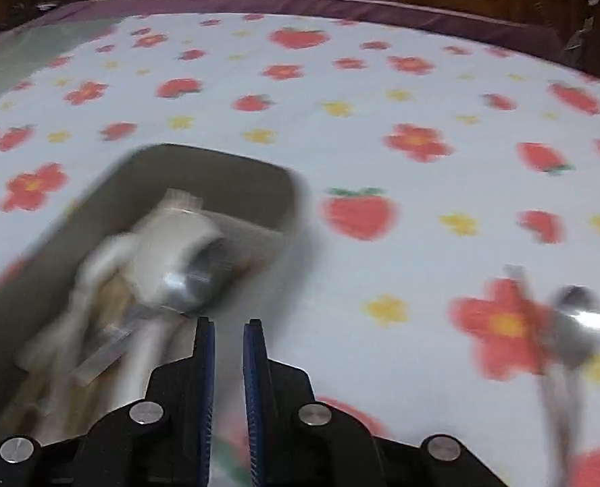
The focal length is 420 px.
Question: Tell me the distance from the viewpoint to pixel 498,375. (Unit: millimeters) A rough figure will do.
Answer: 202 millimeters

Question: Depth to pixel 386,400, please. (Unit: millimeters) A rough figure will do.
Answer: 196 millimeters

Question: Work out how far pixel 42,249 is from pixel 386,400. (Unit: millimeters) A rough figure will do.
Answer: 198 millimeters

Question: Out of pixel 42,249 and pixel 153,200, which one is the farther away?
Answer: pixel 153,200

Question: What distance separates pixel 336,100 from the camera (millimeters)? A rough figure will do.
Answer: 393 millimeters

